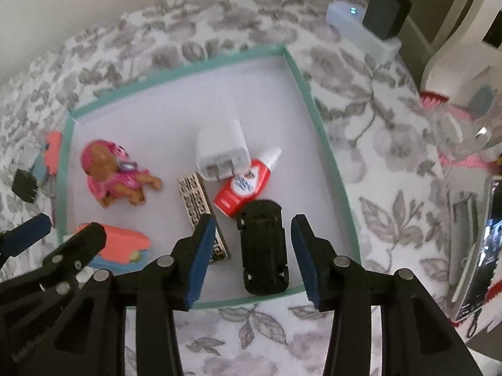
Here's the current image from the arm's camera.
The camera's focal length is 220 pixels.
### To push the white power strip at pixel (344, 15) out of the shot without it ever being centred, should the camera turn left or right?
left

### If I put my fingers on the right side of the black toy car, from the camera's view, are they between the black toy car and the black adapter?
yes

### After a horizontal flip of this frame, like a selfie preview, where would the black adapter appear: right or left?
left

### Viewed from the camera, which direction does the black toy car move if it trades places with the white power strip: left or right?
right

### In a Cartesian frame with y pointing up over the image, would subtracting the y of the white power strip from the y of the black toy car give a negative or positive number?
negative

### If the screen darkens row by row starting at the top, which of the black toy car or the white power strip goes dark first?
the white power strip

